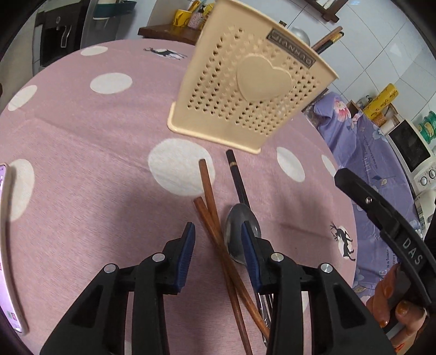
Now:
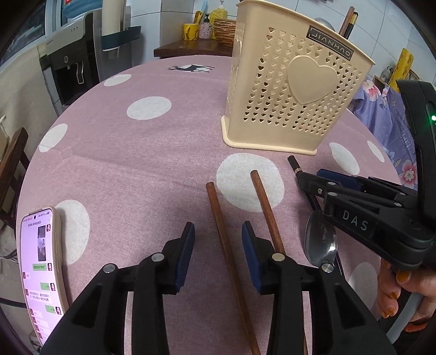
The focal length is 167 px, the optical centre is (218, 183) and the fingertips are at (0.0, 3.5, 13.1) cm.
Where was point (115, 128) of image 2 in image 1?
[76, 97]
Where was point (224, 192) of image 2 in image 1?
[153, 171]
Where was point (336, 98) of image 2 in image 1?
[287, 102]
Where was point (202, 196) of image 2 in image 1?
[132, 171]
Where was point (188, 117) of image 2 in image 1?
[143, 98]
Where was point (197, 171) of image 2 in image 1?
[134, 148]
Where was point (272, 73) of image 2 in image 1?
[222, 67]
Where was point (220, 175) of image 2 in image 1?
[153, 155]
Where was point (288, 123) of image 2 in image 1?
[231, 117]
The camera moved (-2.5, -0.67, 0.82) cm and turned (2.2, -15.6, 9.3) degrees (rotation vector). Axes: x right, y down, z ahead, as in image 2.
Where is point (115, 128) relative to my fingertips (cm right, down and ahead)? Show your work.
In image 1: (76, 97)
Lens distortion: too large to triangulate
Estimated depth ≈ 18.5 cm
Right of the camera ≈ -13.7 cm
Down from the camera ≈ -7.4 cm
From the fingertips = (right, down, depth) - fingertips = (-13.7, -7.4, 18.5) - (0.0, 3.5, 13.1) = (-13.7, -10.9, 5.4) cm
Between the fingers? no
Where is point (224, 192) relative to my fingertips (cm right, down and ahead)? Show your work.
In image 1: (153, 171)
Lens distortion: too large to triangulate
Estimated depth ≈ 15.1 cm
Right of the camera = (x - centre x) × depth / focal length = (224 - 218) × 15.1 / 167 = 0.5 cm
Down from the camera = (y - centre y) × depth / focal length = (192 - 183) × 15.1 / 167 = 0.8 cm
From the fingertips = (right, down, depth) - fingertips = (0.5, 0.8, 15.1) - (0.0, 3.5, 13.1) = (0.5, -2.7, 2.0) cm
Between the fingers? no
